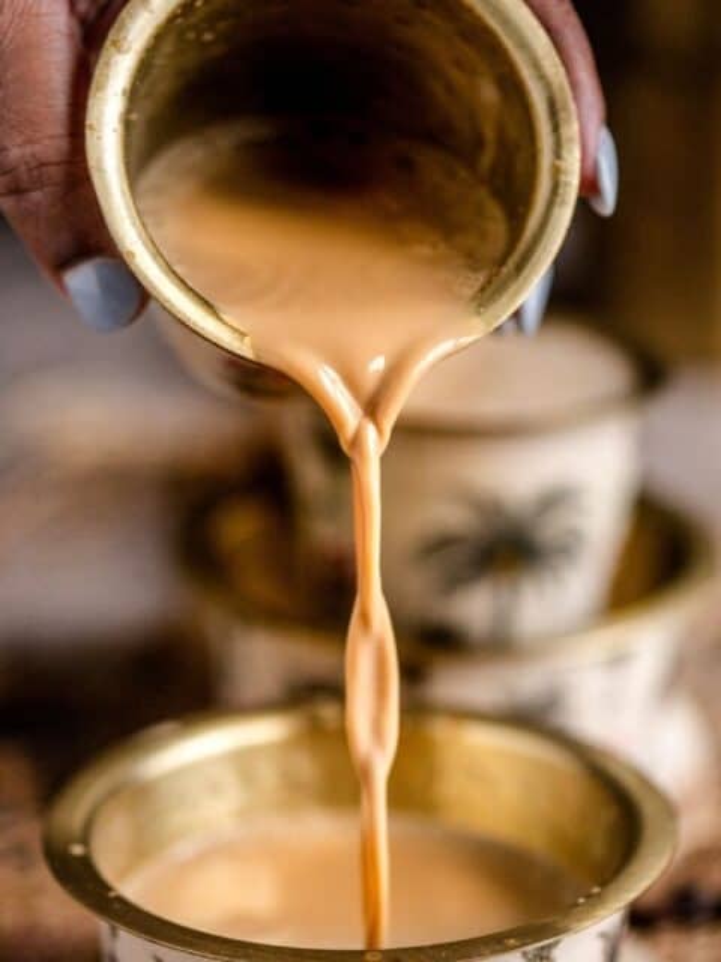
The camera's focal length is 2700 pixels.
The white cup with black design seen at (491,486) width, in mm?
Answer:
75 millimeters
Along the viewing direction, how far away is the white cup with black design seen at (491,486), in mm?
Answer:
518 millimeters
